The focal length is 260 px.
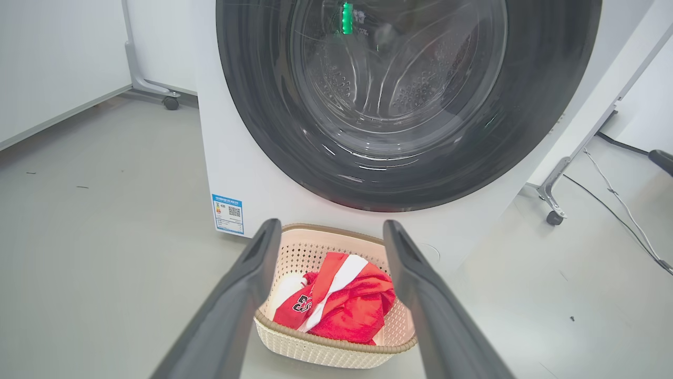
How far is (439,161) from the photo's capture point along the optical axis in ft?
1.344

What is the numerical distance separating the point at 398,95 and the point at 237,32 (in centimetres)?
25.5

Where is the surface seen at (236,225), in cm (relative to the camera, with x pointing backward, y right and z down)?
(-58.6, -23.3, 5.3)

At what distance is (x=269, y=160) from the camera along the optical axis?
48.2 cm

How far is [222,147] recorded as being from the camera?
481 mm

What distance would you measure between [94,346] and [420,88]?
0.618 metres

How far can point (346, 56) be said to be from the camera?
0.402m

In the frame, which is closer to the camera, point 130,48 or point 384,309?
point 384,309

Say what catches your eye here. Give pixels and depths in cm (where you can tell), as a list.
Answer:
- washing machine door (262, 105): 40.1 cm
- cable (634, 220)

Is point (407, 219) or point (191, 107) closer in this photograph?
point (407, 219)

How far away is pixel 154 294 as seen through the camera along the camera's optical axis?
0.430m

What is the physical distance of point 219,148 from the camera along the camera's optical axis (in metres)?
0.483

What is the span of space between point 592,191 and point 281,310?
174.1 cm

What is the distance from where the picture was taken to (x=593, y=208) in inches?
46.87

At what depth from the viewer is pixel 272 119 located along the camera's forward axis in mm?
411

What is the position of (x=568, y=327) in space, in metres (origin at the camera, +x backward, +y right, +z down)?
(-0.636, 0.592, 0.322)

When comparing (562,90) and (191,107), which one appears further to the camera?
(191,107)

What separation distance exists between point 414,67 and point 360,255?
35.3 cm
